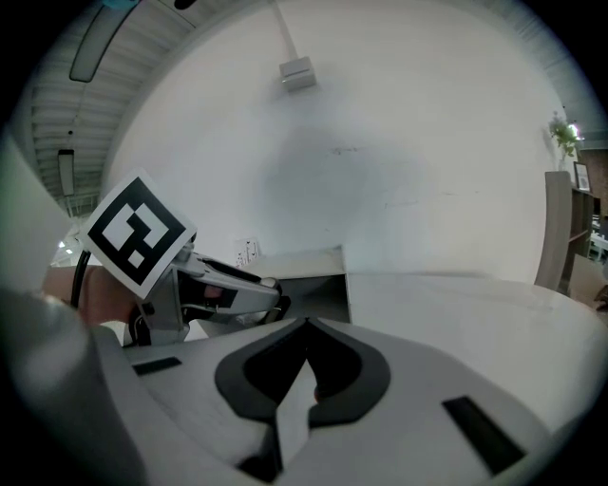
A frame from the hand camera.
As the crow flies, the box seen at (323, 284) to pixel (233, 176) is 40.5cm.
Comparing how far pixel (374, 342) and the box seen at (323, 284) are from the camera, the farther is the box seen at (323, 284).
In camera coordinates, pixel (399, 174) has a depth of 28.7cm.
